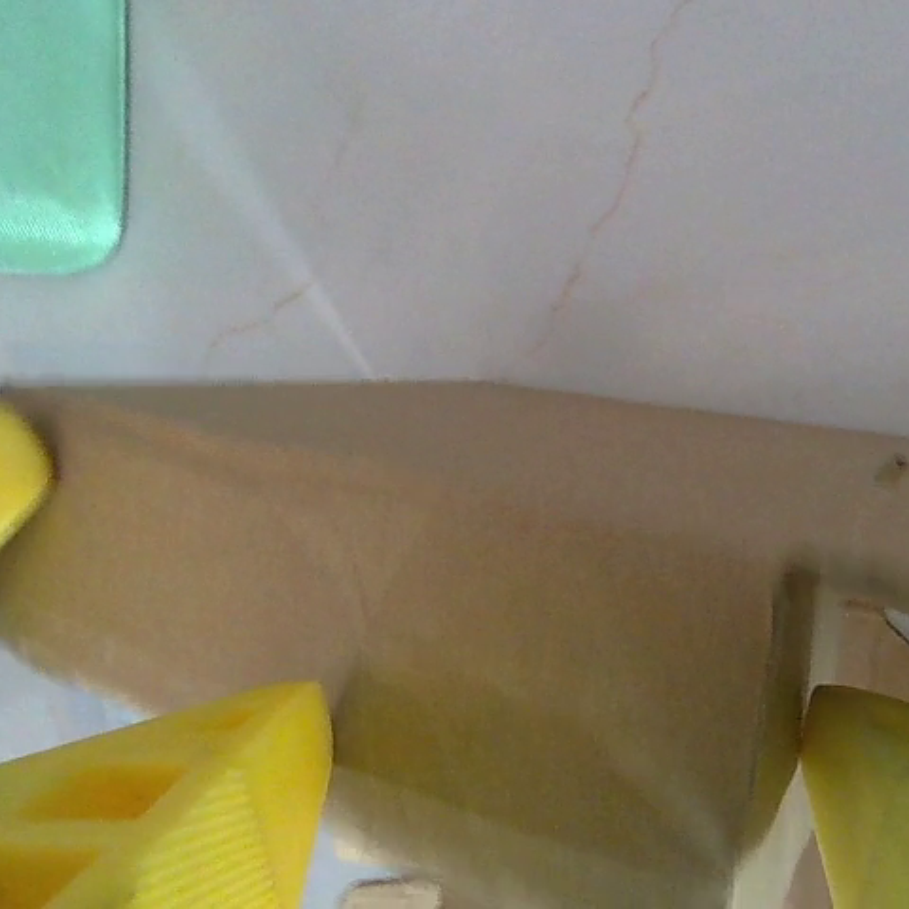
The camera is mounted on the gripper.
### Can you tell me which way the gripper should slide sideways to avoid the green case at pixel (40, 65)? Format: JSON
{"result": "right"}

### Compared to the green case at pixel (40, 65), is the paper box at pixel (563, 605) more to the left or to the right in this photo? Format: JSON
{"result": "right"}

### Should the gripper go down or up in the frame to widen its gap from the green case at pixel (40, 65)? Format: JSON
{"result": "down"}

